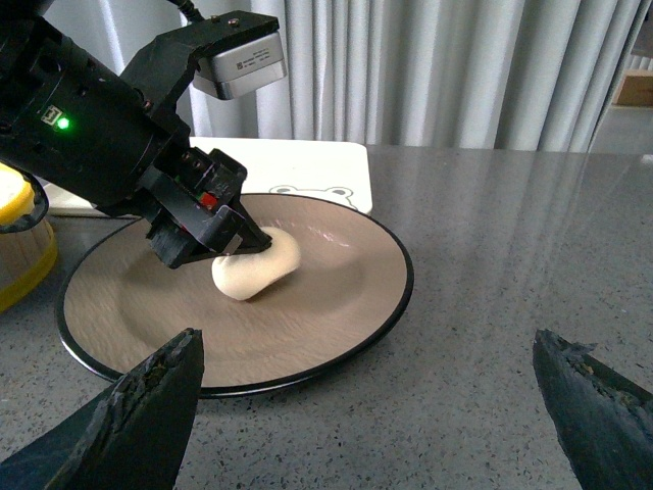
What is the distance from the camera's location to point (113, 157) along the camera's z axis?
0.180m

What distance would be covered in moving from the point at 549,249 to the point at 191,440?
0.354 meters

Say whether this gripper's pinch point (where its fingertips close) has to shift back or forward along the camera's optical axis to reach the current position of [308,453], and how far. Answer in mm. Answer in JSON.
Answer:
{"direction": "forward", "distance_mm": 106}

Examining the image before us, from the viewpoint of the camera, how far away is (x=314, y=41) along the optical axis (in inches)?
23.86

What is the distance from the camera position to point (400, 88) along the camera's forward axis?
669mm

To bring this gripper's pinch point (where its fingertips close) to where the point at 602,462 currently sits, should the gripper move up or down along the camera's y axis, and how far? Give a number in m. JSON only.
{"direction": "down", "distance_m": 0.019}

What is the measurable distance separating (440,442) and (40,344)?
0.859 ft

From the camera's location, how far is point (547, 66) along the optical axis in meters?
0.612

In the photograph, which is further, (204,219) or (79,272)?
(79,272)

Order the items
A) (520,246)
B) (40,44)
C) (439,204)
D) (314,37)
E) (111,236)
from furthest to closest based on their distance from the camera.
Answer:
(314,37) → (439,204) → (520,246) → (111,236) → (40,44)

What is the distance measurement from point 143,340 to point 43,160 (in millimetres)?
107

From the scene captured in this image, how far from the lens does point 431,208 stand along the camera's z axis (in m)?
0.474

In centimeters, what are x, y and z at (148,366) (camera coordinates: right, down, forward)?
(-3.6, 2.4, 8.2)

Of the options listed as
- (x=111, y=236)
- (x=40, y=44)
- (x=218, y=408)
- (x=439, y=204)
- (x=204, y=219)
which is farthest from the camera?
(x=439, y=204)

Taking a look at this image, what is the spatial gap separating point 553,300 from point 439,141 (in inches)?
17.83

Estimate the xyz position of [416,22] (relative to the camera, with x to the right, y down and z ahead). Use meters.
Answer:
(0.135, -0.342, 0.606)

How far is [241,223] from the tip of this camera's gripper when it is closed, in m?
0.133

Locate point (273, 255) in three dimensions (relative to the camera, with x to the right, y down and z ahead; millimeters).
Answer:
(-34, 4, 260)

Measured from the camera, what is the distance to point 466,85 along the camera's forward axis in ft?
2.174

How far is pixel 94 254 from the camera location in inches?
10.91

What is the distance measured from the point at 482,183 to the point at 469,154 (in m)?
0.136

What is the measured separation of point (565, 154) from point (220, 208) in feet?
2.162

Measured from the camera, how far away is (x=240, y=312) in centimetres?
27.3

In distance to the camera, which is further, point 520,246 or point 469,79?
point 469,79

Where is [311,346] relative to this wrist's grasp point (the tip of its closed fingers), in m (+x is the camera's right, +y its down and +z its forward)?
(-0.016, 0.029, 0.118)

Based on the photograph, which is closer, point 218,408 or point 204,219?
point 204,219

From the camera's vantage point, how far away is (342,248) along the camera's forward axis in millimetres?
322
